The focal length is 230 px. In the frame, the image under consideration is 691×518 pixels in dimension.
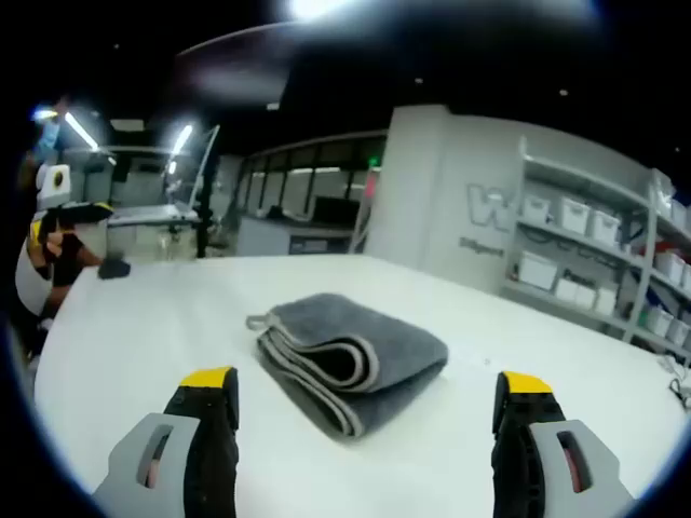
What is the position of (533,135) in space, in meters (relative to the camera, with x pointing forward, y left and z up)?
(1.709, -1.981, 1.515)

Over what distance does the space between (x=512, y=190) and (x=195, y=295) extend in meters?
2.694

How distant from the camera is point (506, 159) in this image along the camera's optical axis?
6.432 ft

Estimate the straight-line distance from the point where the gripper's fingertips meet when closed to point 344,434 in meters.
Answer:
0.088

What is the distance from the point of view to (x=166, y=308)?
273mm

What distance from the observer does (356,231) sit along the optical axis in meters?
2.752

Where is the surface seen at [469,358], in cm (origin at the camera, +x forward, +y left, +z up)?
(32.9, -18.1, -15.0)

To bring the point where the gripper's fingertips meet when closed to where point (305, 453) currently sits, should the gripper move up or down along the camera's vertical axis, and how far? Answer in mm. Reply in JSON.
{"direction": "down", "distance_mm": 93}

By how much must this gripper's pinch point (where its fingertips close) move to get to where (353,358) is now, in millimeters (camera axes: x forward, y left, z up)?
(45, 16, -17)

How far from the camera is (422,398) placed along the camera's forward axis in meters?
0.228

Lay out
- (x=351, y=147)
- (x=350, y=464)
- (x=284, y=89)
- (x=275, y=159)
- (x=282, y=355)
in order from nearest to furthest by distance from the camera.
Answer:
1. (x=350, y=464)
2. (x=282, y=355)
3. (x=284, y=89)
4. (x=351, y=147)
5. (x=275, y=159)

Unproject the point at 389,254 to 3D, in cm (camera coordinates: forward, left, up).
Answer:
(268.6, -34.7, 16.6)

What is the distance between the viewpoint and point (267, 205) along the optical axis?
16.319 ft

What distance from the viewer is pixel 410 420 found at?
19.3cm

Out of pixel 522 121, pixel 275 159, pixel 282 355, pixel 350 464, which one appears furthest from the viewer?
pixel 275 159

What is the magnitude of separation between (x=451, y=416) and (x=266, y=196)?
563.6 centimetres

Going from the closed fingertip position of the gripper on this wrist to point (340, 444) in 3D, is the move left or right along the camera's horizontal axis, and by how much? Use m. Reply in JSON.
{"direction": "left", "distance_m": 0.028}

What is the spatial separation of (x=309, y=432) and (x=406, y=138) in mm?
2914

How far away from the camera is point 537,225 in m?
1.439

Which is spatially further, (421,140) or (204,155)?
(421,140)

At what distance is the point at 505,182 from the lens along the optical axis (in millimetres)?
2012

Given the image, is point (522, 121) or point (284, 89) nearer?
point (284, 89)

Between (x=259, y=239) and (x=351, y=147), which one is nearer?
(x=259, y=239)

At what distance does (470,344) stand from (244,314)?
1.335 feet

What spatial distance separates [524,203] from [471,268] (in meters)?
0.953

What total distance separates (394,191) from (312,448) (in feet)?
8.815

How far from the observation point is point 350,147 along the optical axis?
3634mm
